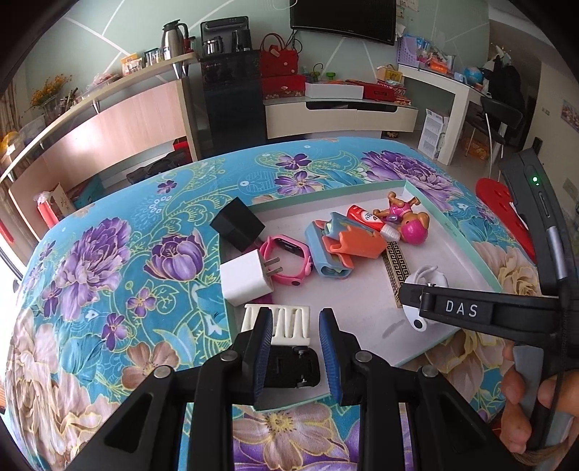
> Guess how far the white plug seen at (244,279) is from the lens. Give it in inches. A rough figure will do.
Roughly 8in from the viewpoint.
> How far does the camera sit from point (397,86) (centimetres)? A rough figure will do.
It's about 134cm away.
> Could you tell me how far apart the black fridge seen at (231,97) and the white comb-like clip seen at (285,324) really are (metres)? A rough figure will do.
Around 1.26m.
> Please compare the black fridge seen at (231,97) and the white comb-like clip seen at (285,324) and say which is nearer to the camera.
Going with the white comb-like clip.
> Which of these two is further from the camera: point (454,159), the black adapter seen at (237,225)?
It's point (454,159).
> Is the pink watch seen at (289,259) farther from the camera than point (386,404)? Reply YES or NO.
YES
